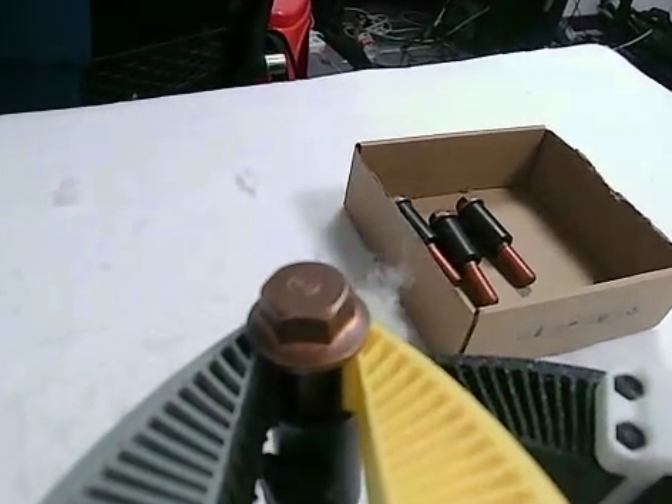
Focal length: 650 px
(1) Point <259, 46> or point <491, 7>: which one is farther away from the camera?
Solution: Point <491, 7>.
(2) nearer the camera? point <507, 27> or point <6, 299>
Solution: Point <6, 299>.
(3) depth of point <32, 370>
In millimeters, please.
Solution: 277mm.
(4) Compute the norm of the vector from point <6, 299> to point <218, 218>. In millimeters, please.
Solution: 113mm.
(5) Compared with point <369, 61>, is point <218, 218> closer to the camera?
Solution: Yes.
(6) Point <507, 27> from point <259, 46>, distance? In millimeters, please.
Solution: 1701mm.
